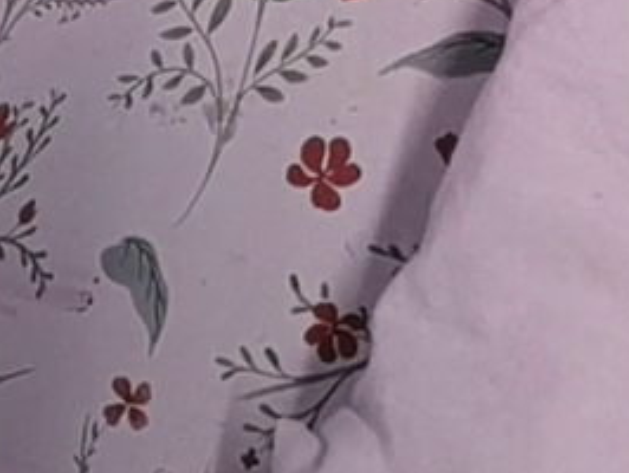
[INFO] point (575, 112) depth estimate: 13.9 cm.
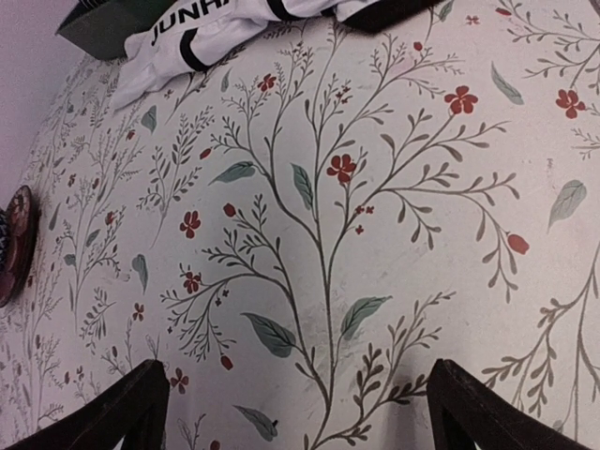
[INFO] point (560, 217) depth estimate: 10.8 cm.
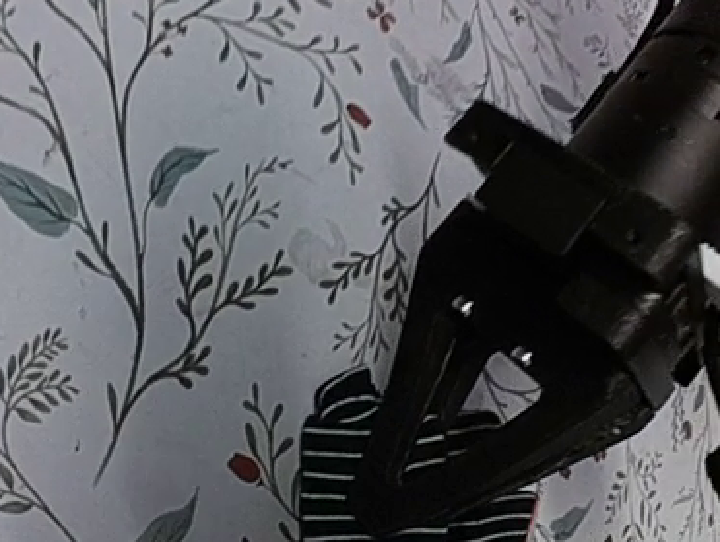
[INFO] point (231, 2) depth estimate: 21.9 cm.
